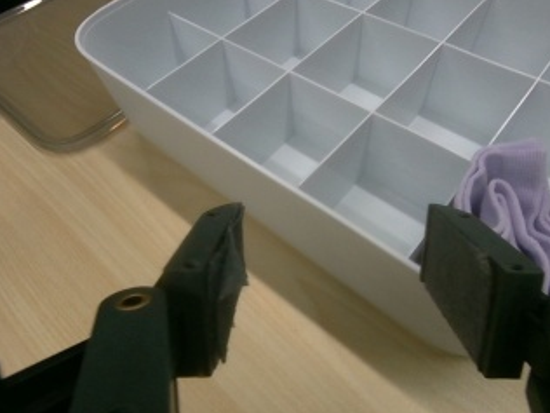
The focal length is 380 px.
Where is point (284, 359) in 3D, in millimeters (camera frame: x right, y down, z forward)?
(5, 80, 197)

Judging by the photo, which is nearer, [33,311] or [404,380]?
[404,380]

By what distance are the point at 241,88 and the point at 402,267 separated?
7.81 inches

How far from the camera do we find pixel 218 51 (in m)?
0.26

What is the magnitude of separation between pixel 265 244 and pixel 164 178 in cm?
9.3

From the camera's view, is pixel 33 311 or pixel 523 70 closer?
pixel 33 311

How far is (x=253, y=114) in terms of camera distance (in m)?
0.23

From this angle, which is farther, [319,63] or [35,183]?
[35,183]

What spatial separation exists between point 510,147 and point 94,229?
24.6cm

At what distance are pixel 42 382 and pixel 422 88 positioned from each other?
253mm

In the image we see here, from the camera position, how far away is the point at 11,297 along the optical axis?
236 millimetres

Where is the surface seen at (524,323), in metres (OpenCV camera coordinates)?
(0.046, 0.022, 0.067)

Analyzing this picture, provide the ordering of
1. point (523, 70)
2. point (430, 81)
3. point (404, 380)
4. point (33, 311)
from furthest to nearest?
1. point (523, 70)
2. point (430, 81)
3. point (33, 311)
4. point (404, 380)

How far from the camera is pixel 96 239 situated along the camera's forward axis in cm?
25.2

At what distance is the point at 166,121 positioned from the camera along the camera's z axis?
211mm

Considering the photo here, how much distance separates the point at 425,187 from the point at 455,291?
0.15 meters

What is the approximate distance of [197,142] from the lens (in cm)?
19.8

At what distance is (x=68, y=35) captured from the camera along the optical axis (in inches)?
15.20

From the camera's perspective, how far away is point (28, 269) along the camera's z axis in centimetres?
24.6

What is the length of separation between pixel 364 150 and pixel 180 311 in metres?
0.18

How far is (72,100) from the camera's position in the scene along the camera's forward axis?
1.083ft

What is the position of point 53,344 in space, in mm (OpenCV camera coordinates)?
(-123, 76, 217)

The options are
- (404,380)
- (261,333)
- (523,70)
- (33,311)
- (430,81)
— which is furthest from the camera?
(523,70)
